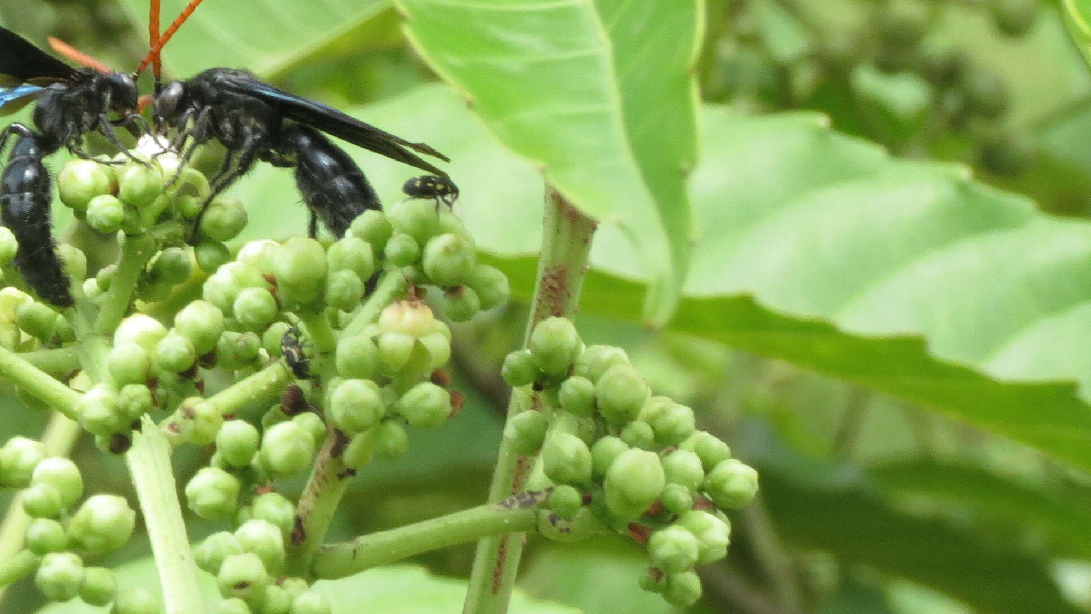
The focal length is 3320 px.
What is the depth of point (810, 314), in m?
0.291
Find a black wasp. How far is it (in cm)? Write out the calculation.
Location: (276, 128)
Endpoints: (148, 53), (452, 200)
Size in pixels = √((452 - 148)² + (200 - 53)²) = 338 px
Actual size ≈ 2.4 cm
Depth = focal length · actual size / size in pixels = 3320 · 2.4 / 338 = 23.6 cm
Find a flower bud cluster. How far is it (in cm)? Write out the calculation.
Location: (621, 459)
Endpoints: (519, 351), (720, 558)
Size in pixels = √((720 - 519)² + (558 - 351)²) = 289 px
Actual size ≈ 1.6 cm
Depth = focal length · actual size / size in pixels = 3320 · 1.6 / 289 = 18.4 cm
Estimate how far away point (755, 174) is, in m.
0.304
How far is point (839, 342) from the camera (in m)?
0.284
